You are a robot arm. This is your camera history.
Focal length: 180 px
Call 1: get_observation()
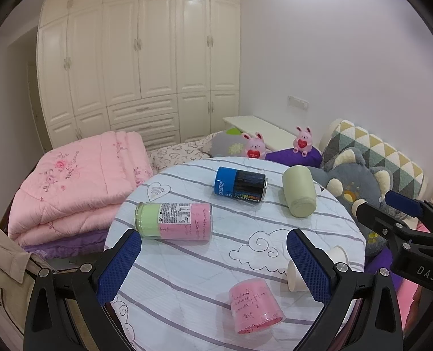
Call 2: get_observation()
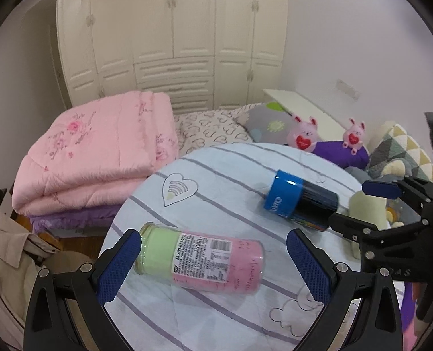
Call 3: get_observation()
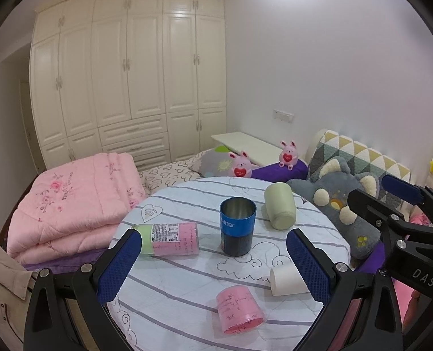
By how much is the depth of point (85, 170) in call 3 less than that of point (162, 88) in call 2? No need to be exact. 56 centimeters
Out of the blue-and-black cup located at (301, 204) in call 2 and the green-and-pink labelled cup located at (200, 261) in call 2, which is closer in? The green-and-pink labelled cup
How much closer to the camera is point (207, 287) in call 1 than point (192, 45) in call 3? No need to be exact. 137 centimeters
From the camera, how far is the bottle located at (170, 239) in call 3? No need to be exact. Approximately 30 centimeters
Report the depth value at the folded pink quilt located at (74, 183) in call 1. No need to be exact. Approximately 67 centimeters
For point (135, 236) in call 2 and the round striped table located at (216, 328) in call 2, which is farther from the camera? The round striped table located at (216, 328) in call 2
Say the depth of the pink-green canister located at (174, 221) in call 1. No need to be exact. Approximately 27 centimeters
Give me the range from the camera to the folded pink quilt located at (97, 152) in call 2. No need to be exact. Approximately 61 centimeters
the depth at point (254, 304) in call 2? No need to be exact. Approximately 17 centimeters
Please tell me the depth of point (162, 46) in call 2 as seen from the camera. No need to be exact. Approximately 125 centimeters
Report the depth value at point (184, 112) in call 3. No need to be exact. Approximately 194 centimeters
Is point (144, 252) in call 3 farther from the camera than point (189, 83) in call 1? No
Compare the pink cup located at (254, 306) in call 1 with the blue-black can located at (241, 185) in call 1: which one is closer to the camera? The pink cup
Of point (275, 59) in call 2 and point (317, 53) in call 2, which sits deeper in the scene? Point (275, 59) in call 2
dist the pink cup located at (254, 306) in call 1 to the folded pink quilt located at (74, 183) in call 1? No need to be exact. Approximately 92 centimeters
